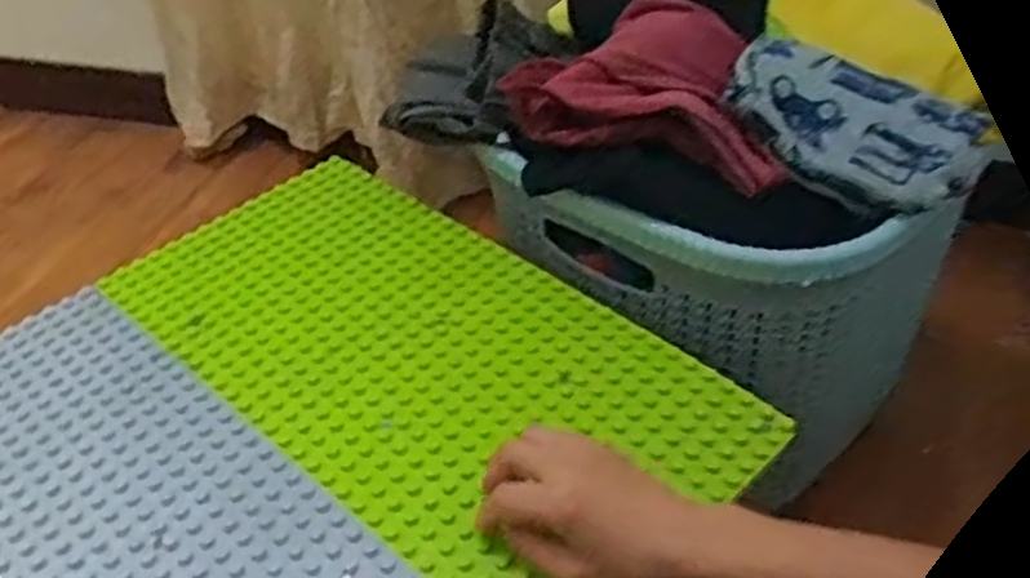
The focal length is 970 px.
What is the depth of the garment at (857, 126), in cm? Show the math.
Endpoints: (728, 84), (976, 183)
Actual size ≈ 21.1 cm
Size in the image = √((976 - 728)² + (183 - 84)²) = 267 px
Distance from the camera = focal length · actual size / size in the image = 970 · 21.1 / 267 = 76.7 cm
